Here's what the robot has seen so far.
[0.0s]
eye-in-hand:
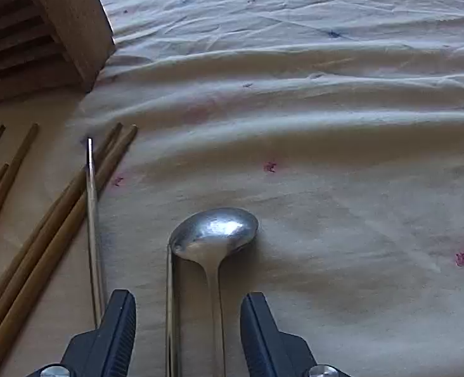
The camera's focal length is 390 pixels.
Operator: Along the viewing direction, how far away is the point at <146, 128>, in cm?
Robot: 21.2cm
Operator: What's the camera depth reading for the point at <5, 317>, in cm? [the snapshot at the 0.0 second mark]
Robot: 14.5cm
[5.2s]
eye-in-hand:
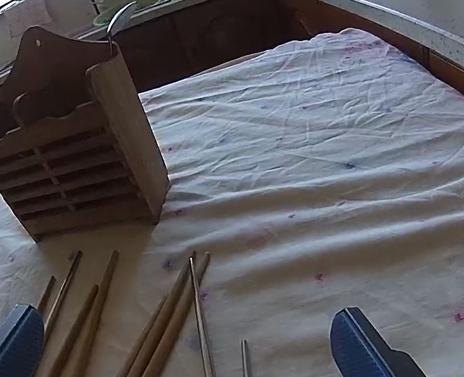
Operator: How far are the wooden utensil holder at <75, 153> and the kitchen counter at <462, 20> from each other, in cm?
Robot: 47.1cm
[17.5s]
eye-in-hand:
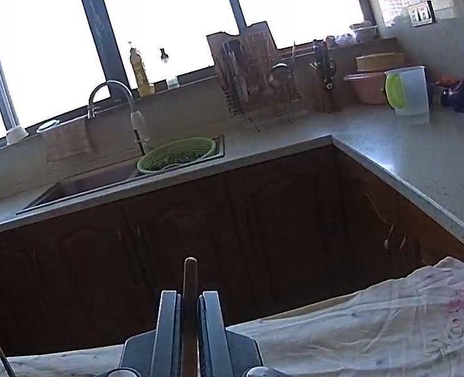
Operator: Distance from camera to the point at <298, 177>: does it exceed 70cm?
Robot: yes
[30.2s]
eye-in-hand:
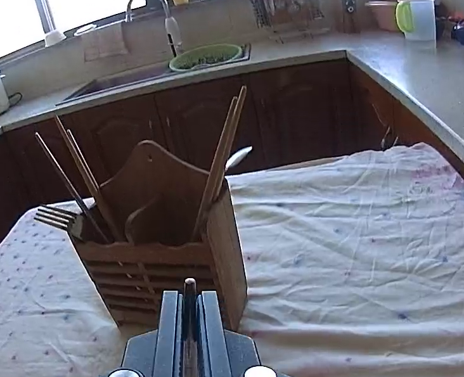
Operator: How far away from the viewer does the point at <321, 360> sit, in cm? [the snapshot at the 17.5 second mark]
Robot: 40.9cm
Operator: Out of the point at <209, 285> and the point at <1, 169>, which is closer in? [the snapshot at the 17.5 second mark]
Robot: the point at <209, 285>
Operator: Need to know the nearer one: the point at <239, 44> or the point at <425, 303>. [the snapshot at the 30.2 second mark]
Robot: the point at <425, 303>
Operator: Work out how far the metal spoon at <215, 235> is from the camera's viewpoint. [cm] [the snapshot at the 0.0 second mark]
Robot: 15.0cm
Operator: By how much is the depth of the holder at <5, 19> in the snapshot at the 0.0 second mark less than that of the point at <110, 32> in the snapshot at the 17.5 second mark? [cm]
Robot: 158.8cm
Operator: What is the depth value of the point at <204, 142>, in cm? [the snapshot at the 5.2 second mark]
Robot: 42.2cm
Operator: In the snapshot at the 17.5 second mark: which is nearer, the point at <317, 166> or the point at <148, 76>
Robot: the point at <317, 166>
